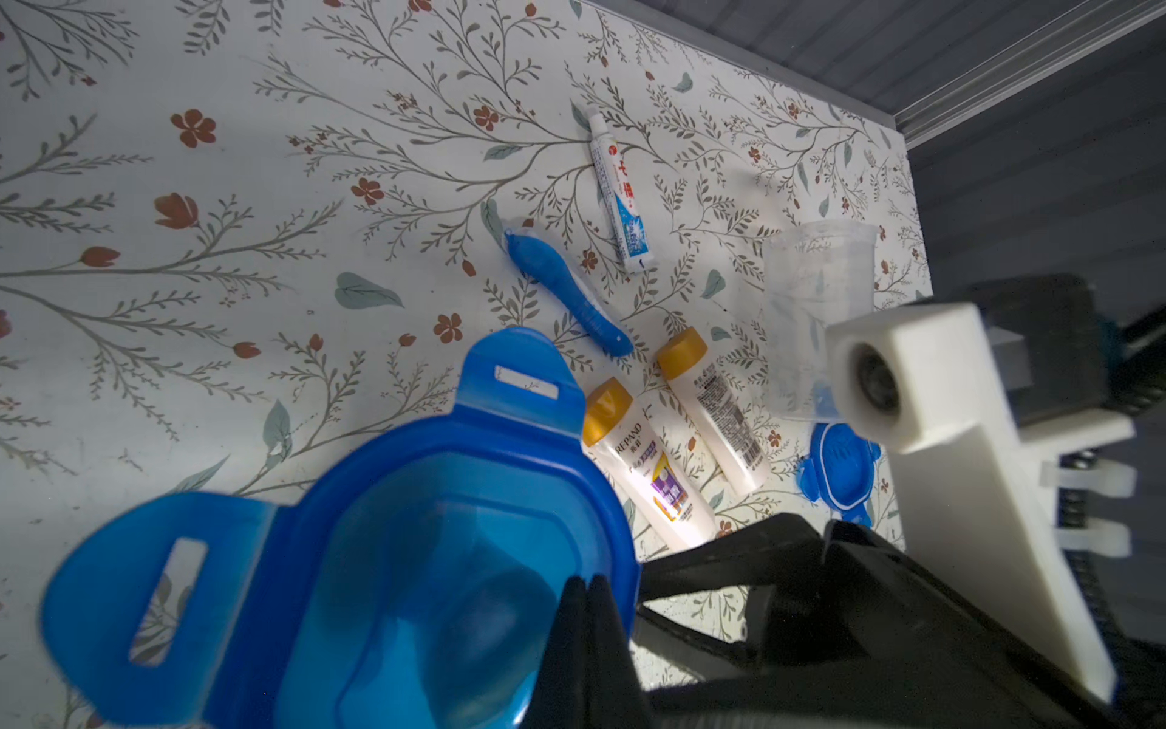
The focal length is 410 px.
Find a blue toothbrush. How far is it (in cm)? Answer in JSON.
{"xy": [540, 262], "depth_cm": 24.8}
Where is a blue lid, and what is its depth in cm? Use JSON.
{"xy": [835, 474], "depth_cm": 37.2}
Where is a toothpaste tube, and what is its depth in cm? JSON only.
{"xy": [637, 259], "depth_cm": 29.5}
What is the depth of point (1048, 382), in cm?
7.8
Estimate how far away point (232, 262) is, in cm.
19.1
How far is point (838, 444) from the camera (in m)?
0.379
